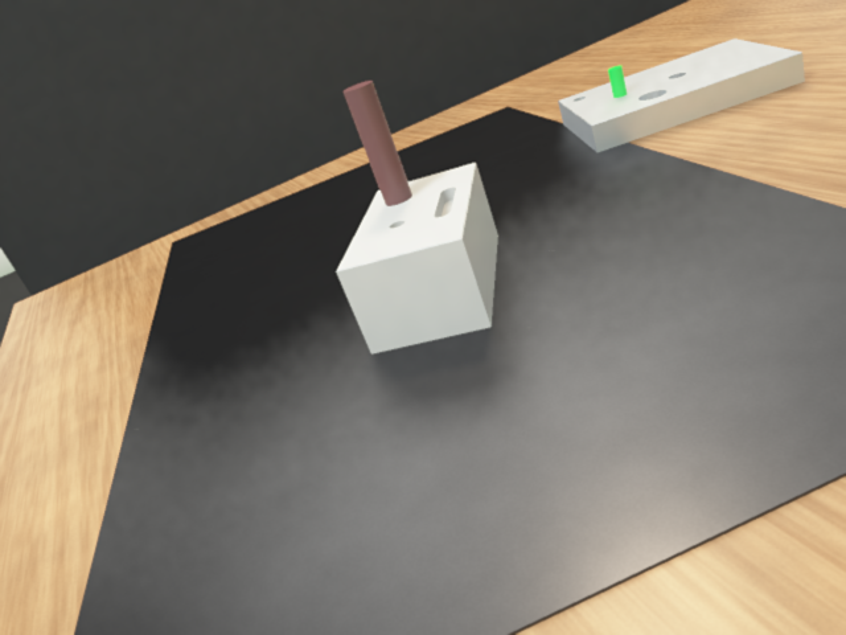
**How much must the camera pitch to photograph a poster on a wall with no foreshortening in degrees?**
26 degrees.

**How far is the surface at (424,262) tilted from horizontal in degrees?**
90 degrees.

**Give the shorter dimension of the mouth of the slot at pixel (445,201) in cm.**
0.8 cm.

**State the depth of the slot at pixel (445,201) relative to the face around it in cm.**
0.6 cm.

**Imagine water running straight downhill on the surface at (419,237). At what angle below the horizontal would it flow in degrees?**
0 degrees.

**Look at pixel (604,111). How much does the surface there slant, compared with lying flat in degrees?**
0 degrees.

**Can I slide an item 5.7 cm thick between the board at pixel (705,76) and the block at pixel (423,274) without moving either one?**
Yes.

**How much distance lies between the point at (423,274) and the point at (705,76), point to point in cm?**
27.6 cm.

